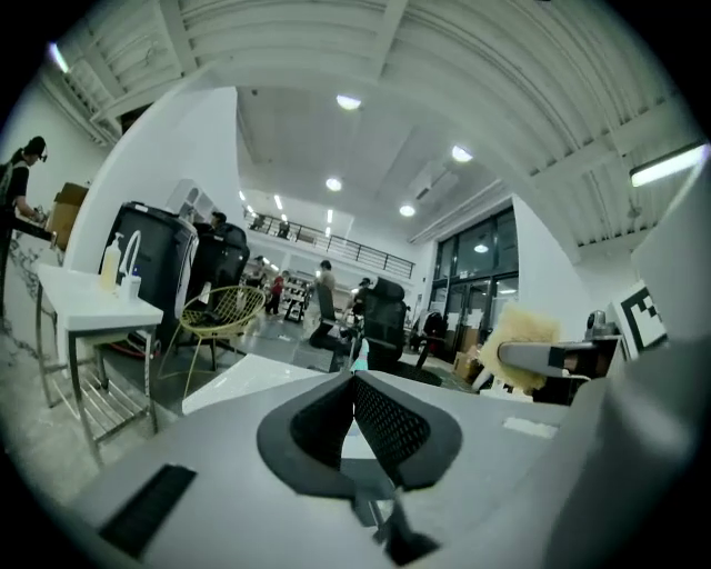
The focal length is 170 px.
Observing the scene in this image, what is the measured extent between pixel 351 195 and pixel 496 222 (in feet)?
17.350

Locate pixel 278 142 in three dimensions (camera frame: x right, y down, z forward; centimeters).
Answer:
(-265.9, -503.1, 452.1)

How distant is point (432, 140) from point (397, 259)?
454.9cm

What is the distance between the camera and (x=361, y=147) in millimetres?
4425

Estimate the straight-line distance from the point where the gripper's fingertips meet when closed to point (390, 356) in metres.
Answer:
1.415

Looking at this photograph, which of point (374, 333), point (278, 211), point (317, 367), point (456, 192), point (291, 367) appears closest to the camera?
point (291, 367)

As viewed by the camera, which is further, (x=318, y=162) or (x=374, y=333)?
(x=318, y=162)

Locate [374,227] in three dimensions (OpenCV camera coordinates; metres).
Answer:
(0.886, -2.533, 6.951)

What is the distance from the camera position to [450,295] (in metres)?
5.060

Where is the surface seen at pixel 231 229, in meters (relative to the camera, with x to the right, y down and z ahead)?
(-0.957, -0.443, 1.105)

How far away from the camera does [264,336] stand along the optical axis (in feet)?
8.582

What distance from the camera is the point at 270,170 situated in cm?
560.4

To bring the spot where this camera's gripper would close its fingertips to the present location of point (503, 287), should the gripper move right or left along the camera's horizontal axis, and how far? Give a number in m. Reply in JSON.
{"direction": "right", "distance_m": 3.665}

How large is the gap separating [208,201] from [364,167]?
4986 mm

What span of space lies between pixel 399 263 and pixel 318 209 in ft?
13.560

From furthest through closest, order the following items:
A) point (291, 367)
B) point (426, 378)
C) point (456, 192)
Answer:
point (456, 192) → point (426, 378) → point (291, 367)

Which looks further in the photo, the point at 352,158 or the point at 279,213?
the point at 279,213

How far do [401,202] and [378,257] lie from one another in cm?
244.2

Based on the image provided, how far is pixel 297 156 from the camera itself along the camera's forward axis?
5.074m

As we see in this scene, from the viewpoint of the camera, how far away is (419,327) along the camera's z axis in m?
5.255

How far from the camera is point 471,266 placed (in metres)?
4.531

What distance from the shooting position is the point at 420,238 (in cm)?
660.6

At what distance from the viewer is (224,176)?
2.413m

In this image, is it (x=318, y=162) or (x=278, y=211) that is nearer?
(x=318, y=162)

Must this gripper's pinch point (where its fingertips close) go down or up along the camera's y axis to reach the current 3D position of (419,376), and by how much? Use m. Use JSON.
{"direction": "down", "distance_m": 0.585}

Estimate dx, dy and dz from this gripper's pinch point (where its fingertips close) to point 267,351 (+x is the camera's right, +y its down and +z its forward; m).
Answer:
(-1.174, 0.828, 1.912)

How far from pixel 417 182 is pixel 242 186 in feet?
22.140
